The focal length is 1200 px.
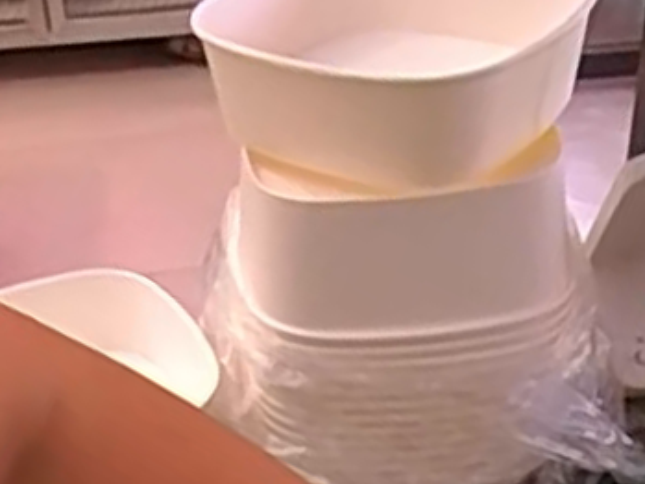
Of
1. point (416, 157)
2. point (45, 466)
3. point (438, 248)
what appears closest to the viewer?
point (45, 466)

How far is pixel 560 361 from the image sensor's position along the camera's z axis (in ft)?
1.82

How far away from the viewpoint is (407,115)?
49.3 centimetres

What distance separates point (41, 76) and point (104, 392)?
2.51 m

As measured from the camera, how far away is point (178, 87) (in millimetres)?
2759

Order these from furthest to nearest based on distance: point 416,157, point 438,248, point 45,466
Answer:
point 438,248 → point 416,157 → point 45,466

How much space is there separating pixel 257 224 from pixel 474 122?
0.16 m

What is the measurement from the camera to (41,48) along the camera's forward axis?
279.8 cm

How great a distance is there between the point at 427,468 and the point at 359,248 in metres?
0.12

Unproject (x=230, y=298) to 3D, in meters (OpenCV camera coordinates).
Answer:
(-0.044, 0.027, 0.573)

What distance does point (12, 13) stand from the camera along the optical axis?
2.79 meters

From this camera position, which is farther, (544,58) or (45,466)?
(544,58)

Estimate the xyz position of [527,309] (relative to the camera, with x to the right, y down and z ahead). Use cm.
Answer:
(9.2, 3.0, 54.0)

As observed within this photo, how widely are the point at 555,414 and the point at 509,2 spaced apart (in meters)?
0.20

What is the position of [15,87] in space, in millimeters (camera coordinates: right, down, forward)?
(-712, -358, 2770)

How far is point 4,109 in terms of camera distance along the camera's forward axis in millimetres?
2718

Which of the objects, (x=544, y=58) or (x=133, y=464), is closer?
(x=133, y=464)

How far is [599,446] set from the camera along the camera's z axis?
0.57 m

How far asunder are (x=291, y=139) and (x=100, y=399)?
19.9cm

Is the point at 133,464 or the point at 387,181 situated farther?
the point at 387,181

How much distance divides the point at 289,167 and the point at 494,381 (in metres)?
0.14

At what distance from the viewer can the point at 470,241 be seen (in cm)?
57.3

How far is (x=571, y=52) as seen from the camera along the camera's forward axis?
0.54 meters
